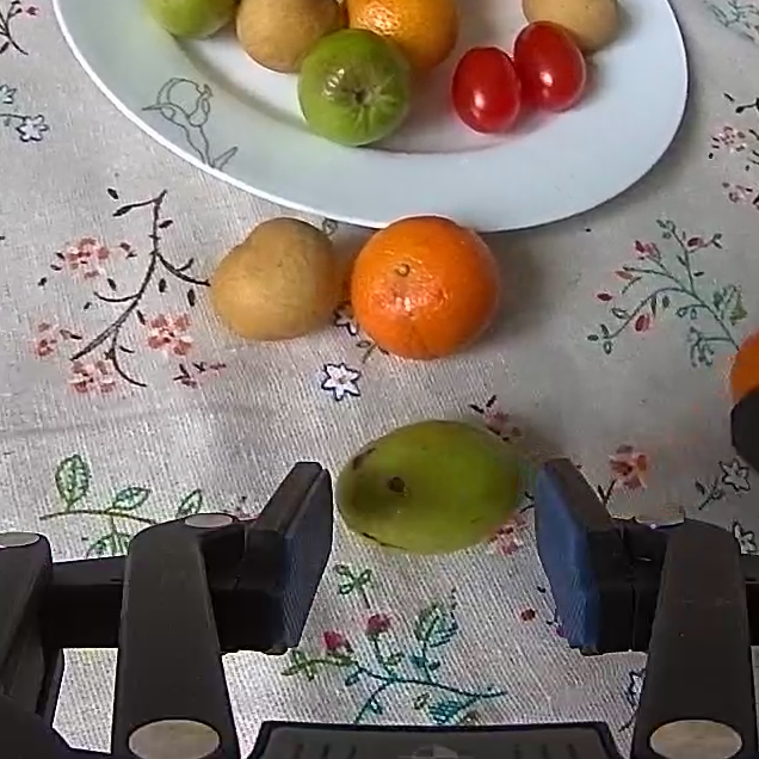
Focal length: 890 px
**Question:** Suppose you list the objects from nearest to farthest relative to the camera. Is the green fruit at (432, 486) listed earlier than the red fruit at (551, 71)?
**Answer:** Yes.

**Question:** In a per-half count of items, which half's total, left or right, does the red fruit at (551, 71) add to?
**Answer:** Right.

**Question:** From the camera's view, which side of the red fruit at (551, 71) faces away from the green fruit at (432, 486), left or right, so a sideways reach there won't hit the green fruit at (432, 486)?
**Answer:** Right.

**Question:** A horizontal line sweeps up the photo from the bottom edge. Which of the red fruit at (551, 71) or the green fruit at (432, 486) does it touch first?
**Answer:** The green fruit.

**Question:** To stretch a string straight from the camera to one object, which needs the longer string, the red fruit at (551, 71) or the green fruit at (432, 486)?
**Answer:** The red fruit.

